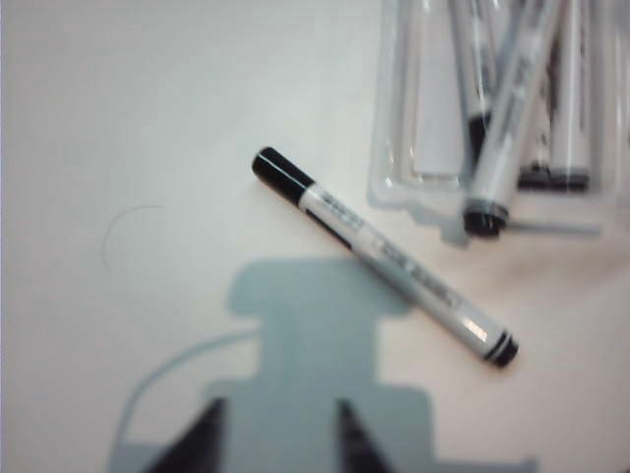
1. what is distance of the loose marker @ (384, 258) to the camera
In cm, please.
19.4 cm
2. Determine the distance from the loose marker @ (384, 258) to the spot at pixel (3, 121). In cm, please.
23.5 cm
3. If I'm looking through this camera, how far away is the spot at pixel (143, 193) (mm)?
235 mm
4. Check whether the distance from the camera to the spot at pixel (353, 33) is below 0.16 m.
no
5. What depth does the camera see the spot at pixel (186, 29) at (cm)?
24.7 cm
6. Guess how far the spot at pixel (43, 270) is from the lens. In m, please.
0.237 m
